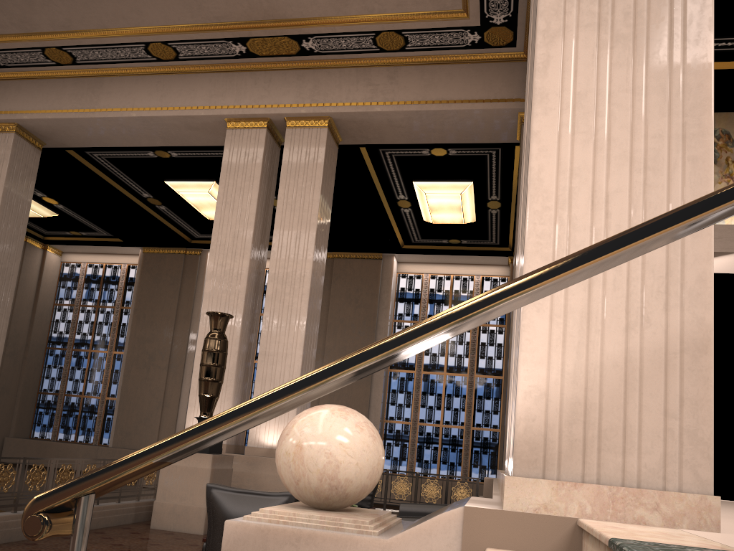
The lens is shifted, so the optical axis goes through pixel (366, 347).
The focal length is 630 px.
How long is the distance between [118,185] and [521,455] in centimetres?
1376

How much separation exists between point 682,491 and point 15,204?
12178mm

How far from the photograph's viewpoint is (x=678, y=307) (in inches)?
93.6

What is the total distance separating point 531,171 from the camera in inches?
102

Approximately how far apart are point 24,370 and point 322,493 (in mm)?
18109

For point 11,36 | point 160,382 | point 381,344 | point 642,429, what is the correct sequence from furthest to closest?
point 160,382
point 11,36
point 642,429
point 381,344

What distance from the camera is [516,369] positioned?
2.65m

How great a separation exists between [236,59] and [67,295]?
11.6 m

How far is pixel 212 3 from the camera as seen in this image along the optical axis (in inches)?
358

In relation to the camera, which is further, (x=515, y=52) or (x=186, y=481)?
(x=515, y=52)

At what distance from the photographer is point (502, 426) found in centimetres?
1521

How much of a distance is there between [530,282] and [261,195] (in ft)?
29.4

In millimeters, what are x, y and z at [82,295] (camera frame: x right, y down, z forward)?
(-8511, -1559, 18912)

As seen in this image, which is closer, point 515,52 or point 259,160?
point 515,52

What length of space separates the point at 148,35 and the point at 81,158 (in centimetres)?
392

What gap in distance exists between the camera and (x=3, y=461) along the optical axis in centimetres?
1739

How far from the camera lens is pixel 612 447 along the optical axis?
7.66ft

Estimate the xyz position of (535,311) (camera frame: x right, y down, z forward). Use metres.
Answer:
(0.66, -0.15, 2.48)

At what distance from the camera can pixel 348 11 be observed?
29.6 ft

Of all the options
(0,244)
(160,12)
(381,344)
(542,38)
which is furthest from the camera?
(0,244)

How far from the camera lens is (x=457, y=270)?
1677 cm

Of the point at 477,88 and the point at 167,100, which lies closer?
the point at 477,88

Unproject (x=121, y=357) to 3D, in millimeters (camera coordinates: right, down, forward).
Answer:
(-7110, 277, 18290)
